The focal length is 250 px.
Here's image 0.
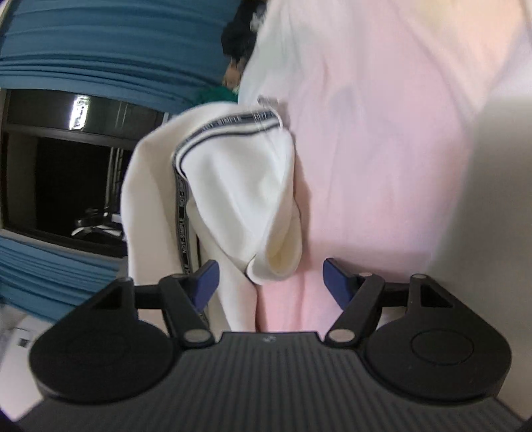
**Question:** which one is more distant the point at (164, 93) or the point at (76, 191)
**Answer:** point at (76, 191)

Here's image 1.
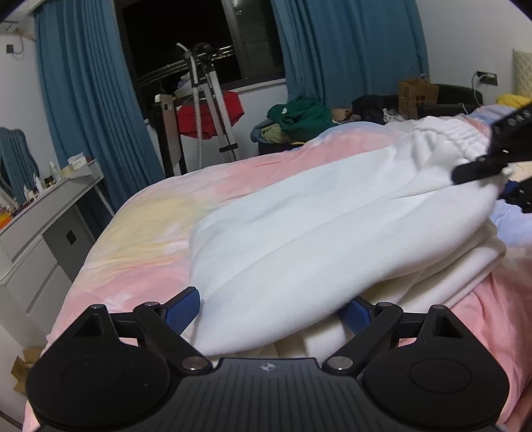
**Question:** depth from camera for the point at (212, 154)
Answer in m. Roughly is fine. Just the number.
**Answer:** 1.9

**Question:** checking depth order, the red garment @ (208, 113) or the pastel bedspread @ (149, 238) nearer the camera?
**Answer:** pastel bedspread

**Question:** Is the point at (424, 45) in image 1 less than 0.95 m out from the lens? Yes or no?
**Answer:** No.

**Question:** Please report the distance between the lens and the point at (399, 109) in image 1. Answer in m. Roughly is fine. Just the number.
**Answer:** 1.9

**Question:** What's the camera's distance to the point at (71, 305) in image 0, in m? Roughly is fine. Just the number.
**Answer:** 1.7

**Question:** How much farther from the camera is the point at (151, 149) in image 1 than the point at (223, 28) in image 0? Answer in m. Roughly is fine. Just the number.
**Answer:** 0.4

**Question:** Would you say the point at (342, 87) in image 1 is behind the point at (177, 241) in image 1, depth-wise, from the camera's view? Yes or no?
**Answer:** Yes.

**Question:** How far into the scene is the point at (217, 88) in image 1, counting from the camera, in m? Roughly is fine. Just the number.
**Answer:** 1.2

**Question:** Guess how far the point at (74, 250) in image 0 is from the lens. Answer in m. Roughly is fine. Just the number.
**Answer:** 1.6

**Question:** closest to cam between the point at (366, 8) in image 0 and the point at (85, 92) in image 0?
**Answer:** point at (366, 8) in image 0

